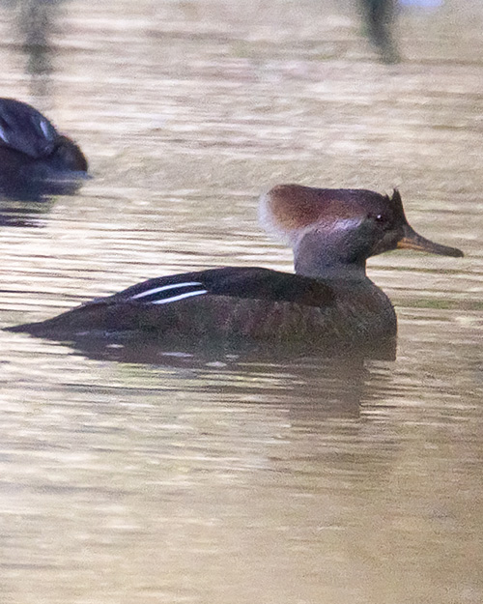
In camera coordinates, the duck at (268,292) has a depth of 1.39 metres.
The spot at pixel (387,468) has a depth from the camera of 1.23 metres.
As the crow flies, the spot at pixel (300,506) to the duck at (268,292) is 0.25 metres.
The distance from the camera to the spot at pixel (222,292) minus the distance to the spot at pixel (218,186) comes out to -0.42 metres.
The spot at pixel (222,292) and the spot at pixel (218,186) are 0.44 metres apart.
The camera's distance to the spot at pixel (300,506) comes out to 1.18 metres.
